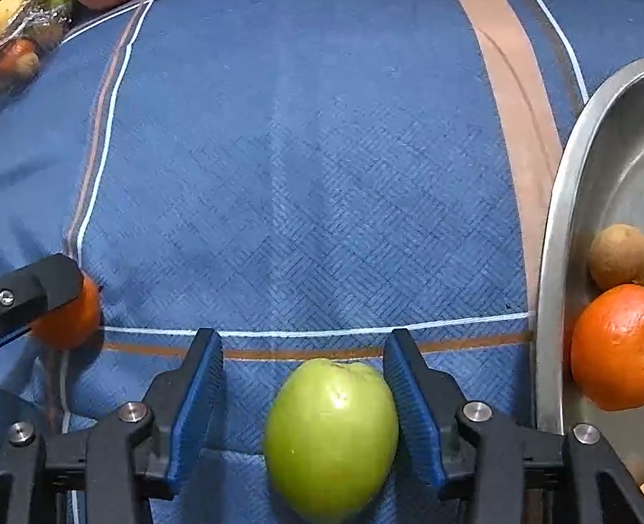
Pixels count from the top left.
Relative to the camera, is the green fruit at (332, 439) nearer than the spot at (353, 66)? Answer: Yes
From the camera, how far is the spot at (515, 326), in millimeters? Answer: 118
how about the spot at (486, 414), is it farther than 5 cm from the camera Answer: Yes
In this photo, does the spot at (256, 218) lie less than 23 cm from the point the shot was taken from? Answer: Yes
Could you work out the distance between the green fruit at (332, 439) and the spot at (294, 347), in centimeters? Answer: 4.6
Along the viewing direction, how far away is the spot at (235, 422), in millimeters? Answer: 129
